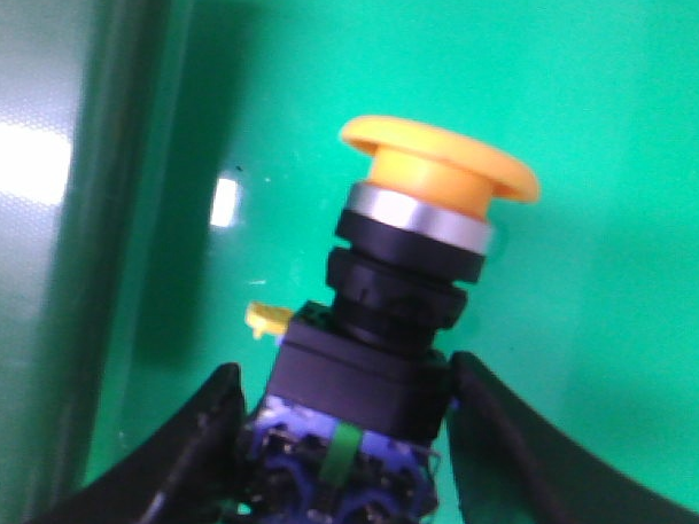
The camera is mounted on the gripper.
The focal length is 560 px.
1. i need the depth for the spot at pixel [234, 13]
6.7 inches
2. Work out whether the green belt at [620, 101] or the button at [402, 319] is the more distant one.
the green belt
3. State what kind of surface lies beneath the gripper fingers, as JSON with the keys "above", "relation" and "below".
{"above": "gripper fingers", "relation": "over", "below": "smooth green surface"}
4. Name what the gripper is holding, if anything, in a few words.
A black push-button switch with an orange cap.
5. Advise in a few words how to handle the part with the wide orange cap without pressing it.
Grip its dark body, not the cap.
